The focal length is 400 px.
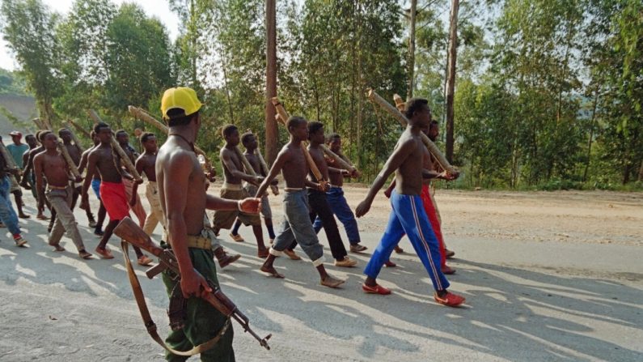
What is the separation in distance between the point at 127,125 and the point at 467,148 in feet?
66.0

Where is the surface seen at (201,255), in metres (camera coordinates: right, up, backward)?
(-0.65, -0.41, -2.21)

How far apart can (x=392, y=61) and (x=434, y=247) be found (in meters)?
14.8

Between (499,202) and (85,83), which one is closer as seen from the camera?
(499,202)

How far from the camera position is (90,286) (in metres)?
4.52

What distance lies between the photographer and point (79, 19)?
2286 cm

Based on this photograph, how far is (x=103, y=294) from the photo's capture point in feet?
14.0

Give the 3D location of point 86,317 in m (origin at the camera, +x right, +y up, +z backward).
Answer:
(-2.15, -1.24, -3.70)

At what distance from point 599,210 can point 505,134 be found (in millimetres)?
10978

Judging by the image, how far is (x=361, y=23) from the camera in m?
16.9

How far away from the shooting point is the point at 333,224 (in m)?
5.13

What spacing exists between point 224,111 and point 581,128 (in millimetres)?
17030

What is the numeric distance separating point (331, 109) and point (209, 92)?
674cm

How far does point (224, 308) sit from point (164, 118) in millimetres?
1044

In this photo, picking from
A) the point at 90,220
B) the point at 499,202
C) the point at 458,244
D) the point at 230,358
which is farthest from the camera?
the point at 499,202

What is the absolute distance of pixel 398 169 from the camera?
13.3 feet

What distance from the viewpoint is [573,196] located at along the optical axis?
38.4ft

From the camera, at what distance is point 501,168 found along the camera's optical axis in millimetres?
20797

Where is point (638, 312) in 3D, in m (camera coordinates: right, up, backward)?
(2.94, -1.22, -3.75)

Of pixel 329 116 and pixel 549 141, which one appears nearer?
pixel 549 141

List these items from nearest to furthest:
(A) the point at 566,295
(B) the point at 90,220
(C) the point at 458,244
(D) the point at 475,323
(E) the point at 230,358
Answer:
(E) the point at 230,358
(D) the point at 475,323
(A) the point at 566,295
(C) the point at 458,244
(B) the point at 90,220

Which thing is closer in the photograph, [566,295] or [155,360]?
[155,360]

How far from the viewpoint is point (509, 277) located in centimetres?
478
